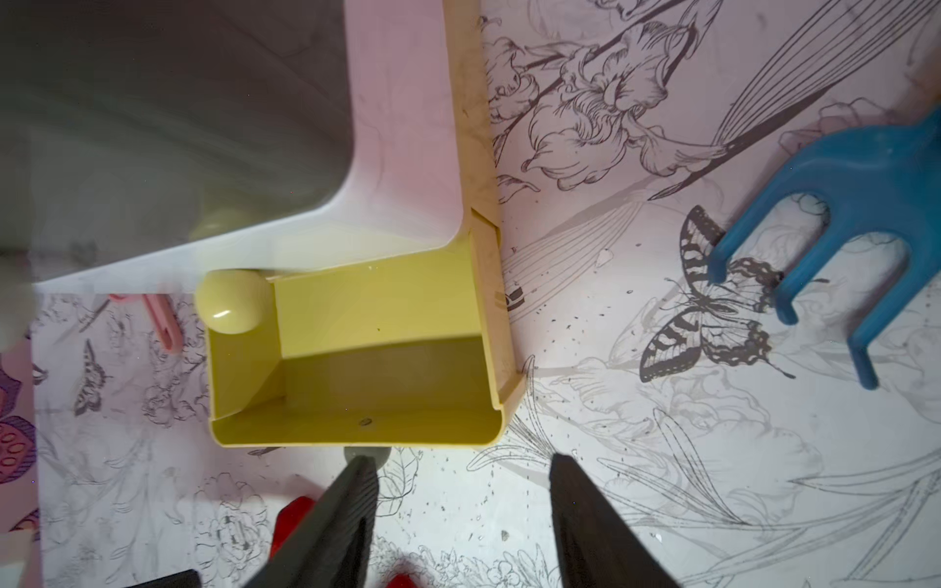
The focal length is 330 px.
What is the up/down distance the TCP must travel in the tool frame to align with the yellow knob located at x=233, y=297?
22 millimetres up
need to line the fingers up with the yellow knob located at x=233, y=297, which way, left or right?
left
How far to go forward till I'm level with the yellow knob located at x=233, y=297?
60 millimetres
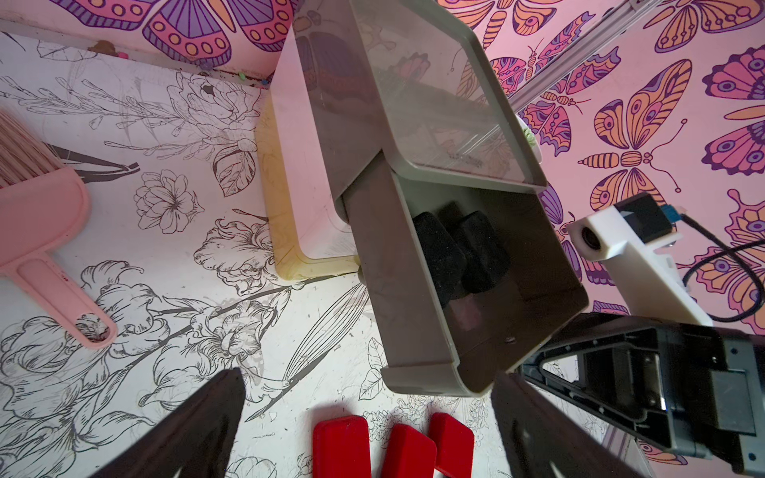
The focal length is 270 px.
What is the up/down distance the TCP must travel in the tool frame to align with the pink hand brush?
25 millimetres up
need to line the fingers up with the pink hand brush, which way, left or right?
left
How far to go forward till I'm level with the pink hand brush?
151 millimetres
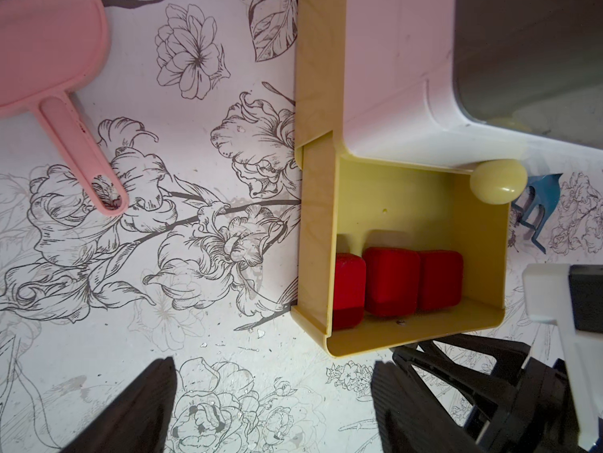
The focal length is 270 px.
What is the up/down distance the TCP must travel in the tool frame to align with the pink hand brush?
103 millimetres up
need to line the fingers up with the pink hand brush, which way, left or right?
left
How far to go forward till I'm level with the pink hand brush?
129 millimetres
